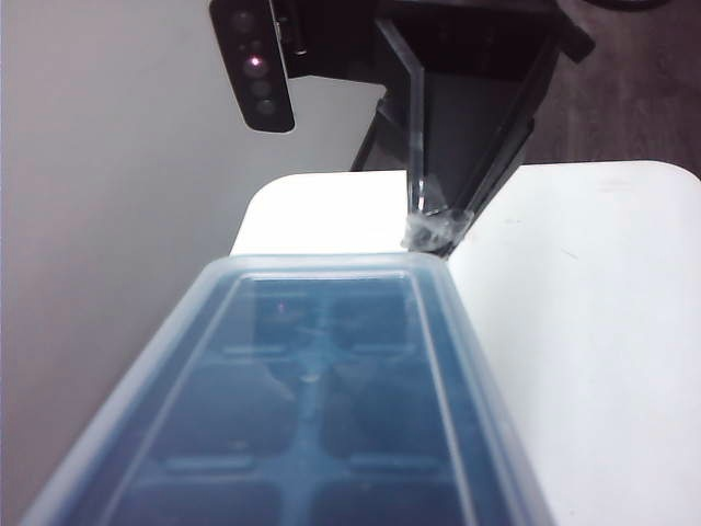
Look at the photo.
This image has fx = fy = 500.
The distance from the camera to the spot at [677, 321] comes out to 36 centimeters.
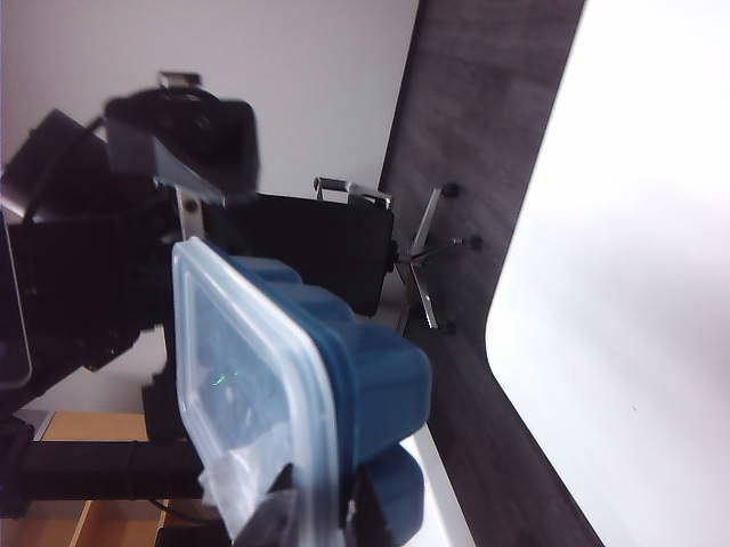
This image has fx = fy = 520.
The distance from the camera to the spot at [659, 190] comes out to 33 centimeters.
